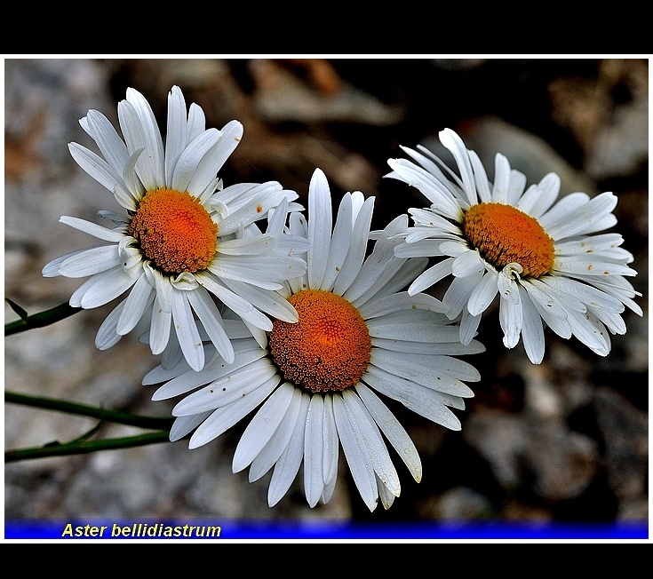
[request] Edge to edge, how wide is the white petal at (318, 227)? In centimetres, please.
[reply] 0.3cm or so.
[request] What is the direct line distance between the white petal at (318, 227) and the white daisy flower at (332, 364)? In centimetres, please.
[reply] The distance is about 2.1cm.
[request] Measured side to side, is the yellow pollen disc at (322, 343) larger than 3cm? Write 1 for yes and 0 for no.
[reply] 0
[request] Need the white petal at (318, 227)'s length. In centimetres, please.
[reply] Estimated 1.8cm.
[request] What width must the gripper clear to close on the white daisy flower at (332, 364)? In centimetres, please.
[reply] About 4.0cm.
